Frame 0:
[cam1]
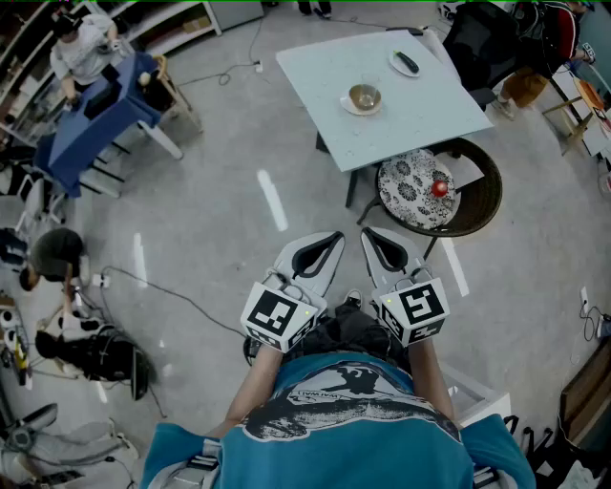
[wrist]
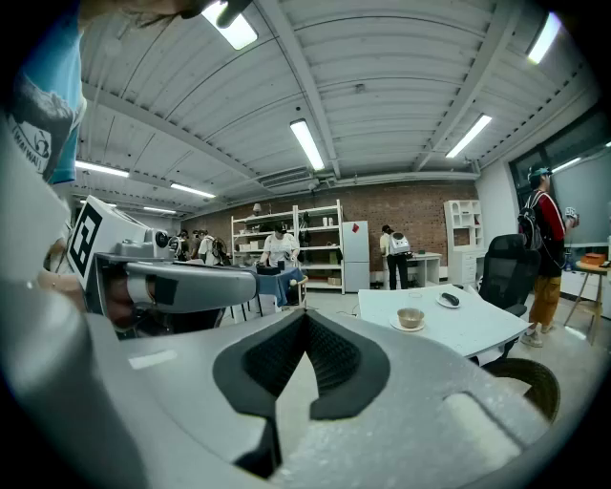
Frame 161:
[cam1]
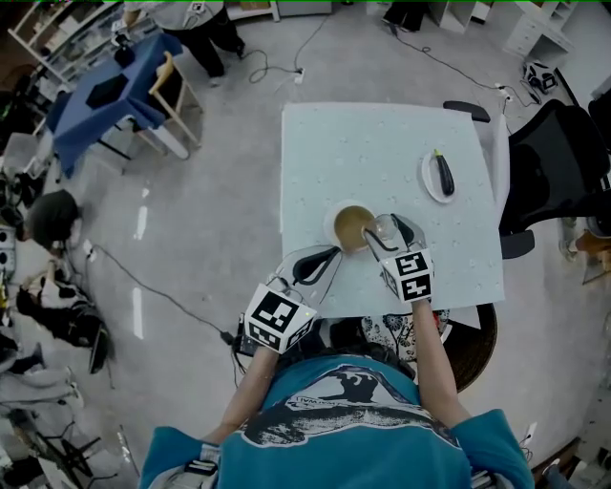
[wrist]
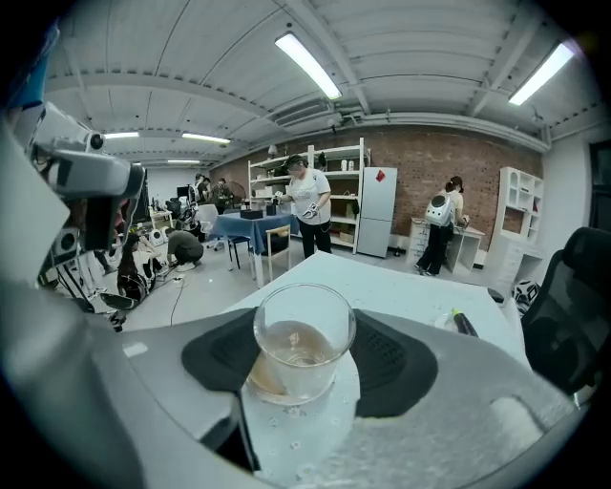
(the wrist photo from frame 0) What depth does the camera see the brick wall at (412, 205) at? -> 2.96 m.
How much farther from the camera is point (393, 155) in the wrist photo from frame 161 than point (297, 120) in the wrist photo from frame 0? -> 0.85 m.
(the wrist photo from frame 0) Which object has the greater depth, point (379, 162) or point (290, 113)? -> Point (379, 162).
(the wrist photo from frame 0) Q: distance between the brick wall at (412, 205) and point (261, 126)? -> 3.53 m.
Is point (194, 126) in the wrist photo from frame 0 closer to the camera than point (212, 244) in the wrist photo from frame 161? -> Yes.
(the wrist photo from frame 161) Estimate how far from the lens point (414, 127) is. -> 1.88 m.
